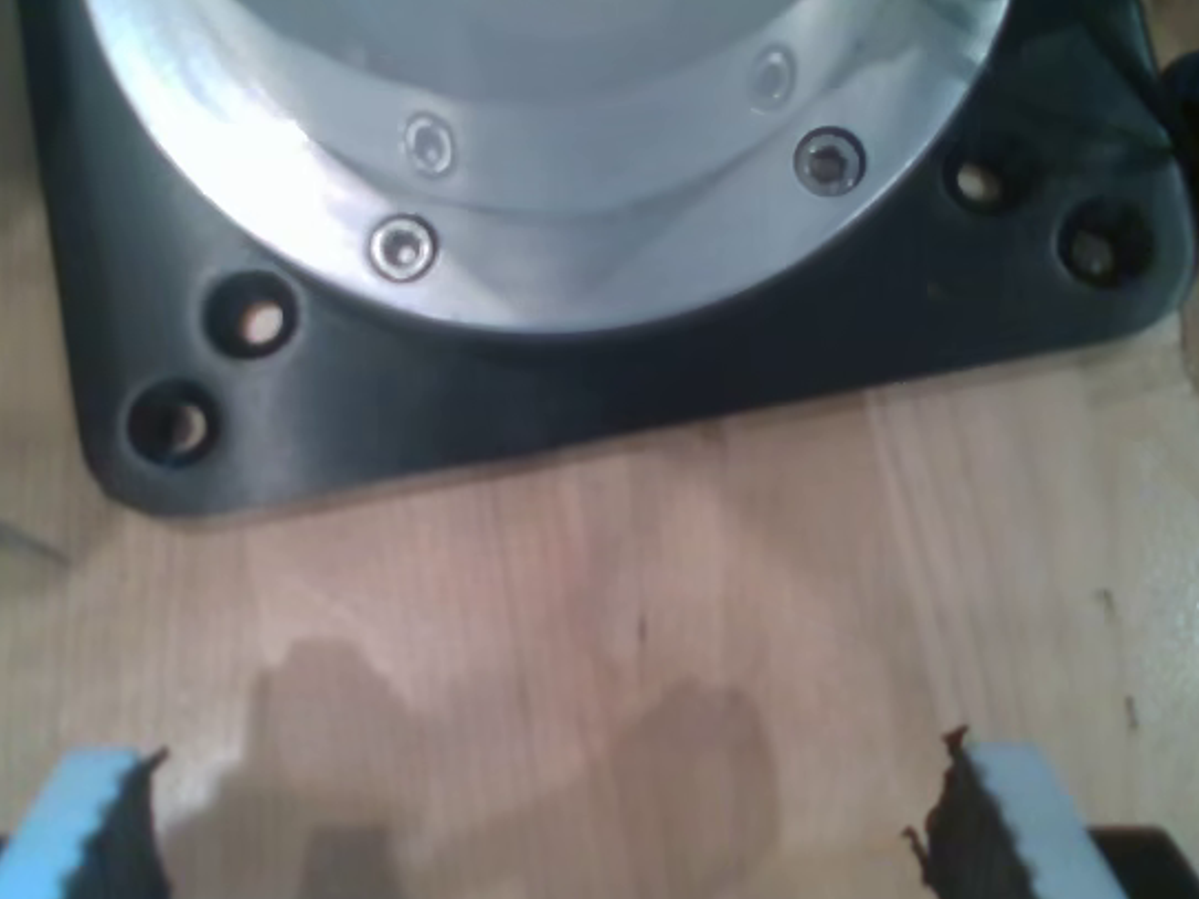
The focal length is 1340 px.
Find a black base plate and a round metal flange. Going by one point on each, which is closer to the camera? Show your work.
Black base plate: pixel (939, 286), depth ≈ 17.5 cm
Round metal flange: pixel (641, 202), depth ≈ 13.4 cm
Depths: 13.4 < 17.5
Closer: round metal flange
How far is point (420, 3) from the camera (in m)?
0.090
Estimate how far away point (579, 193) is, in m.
0.128
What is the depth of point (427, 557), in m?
0.178
